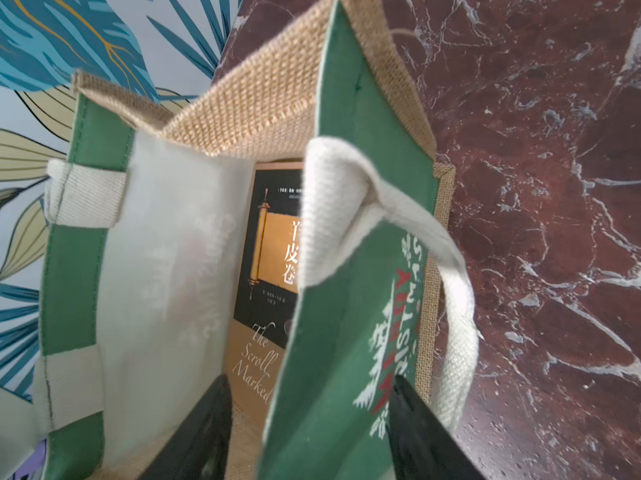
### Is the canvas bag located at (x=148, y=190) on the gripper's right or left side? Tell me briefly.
In this image, the canvas bag located at (x=148, y=190) sits on the gripper's left.

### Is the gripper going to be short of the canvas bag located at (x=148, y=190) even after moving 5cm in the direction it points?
Yes.

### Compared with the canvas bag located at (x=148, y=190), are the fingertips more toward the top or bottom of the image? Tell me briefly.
The fingertips are closer to the bottom edge than the canvas bag located at (x=148, y=190).

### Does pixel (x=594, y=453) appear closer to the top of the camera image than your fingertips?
No.

